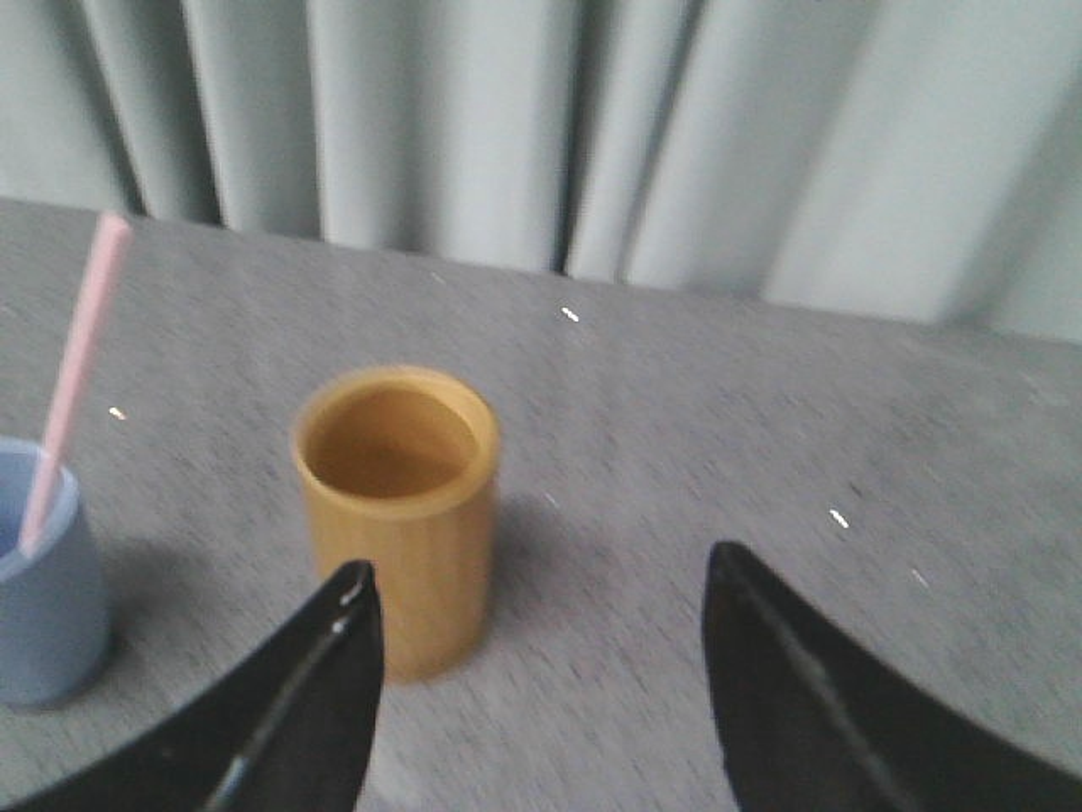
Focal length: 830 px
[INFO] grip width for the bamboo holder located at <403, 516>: 76 mm
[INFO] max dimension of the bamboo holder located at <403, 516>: 144 mm
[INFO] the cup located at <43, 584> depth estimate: 313 mm
